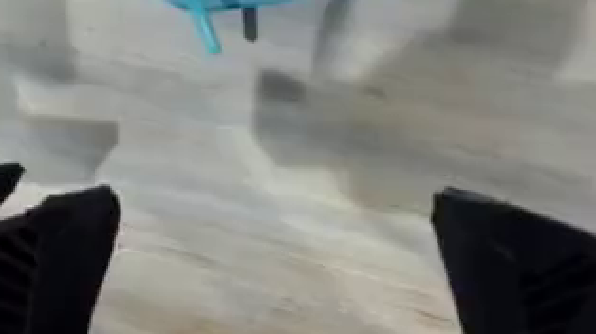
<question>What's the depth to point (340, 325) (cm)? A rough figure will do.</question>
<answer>Approx. 43 cm.</answer>
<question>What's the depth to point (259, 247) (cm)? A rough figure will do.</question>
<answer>Approx. 43 cm.</answer>
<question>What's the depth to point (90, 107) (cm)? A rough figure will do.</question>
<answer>Approx. 42 cm.</answer>
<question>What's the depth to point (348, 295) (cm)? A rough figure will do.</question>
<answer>Approx. 42 cm.</answer>
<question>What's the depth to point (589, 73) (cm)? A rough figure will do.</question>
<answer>Approx. 37 cm.</answer>
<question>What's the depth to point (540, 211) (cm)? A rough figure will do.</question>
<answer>Approx. 39 cm.</answer>
